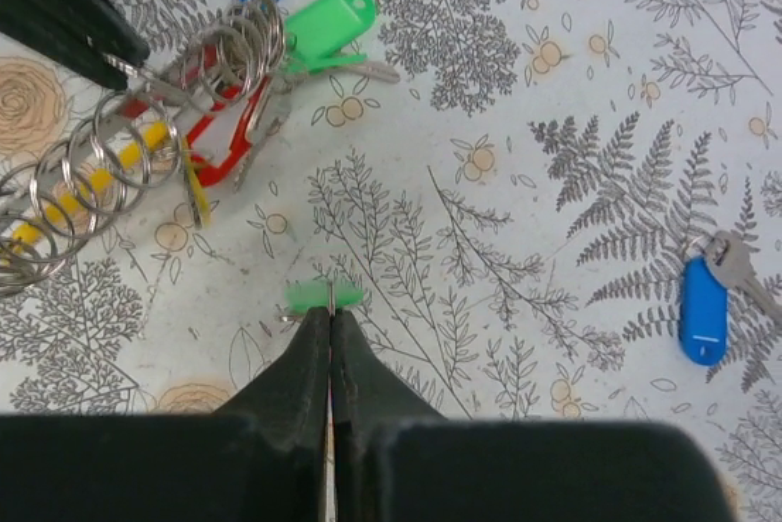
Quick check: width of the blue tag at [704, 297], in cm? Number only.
2.2
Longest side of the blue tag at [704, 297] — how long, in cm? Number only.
4.8
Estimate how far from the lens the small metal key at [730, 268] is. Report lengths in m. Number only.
0.248
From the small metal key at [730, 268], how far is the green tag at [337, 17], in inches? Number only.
8.2
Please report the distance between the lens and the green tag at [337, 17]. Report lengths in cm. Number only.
22.6
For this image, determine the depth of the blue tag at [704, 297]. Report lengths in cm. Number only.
24.4
